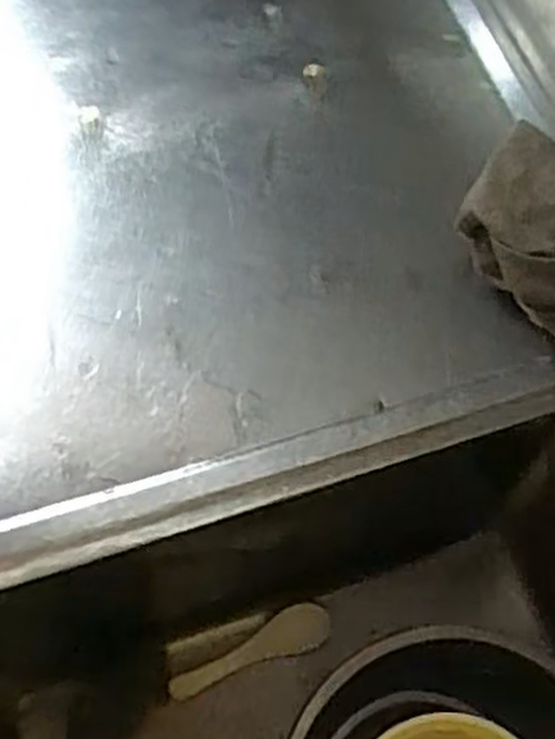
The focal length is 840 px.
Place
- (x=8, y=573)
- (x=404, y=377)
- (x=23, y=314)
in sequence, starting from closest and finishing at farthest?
(x=8, y=573), (x=404, y=377), (x=23, y=314)

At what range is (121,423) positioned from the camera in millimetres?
540

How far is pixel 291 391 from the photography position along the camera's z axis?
0.546 meters

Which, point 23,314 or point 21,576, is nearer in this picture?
point 21,576

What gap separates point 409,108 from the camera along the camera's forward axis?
700 mm

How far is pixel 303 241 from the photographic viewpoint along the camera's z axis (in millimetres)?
590

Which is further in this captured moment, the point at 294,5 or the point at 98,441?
the point at 294,5

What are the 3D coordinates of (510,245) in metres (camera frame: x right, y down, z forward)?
(0.148, -0.079, 0.526)

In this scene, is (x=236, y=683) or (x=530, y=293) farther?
(x=236, y=683)

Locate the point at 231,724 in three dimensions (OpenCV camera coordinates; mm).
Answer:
(-38, 295, 717)

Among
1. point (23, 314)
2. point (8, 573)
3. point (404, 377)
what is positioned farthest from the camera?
point (23, 314)

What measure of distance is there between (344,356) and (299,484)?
0.094 meters

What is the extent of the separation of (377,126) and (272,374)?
0.947 ft

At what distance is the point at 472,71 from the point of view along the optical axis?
0.661 m

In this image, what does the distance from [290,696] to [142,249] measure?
0.395 metres

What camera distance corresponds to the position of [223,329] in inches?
22.27

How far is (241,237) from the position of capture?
600mm

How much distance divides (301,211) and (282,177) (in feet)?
0.118

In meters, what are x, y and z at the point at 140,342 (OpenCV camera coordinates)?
(-0.090, -0.018, 0.563)

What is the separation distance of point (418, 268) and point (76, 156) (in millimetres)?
274

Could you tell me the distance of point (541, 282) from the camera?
0.526 m

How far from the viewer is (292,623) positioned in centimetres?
72.6

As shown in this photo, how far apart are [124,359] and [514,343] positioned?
0.838 ft
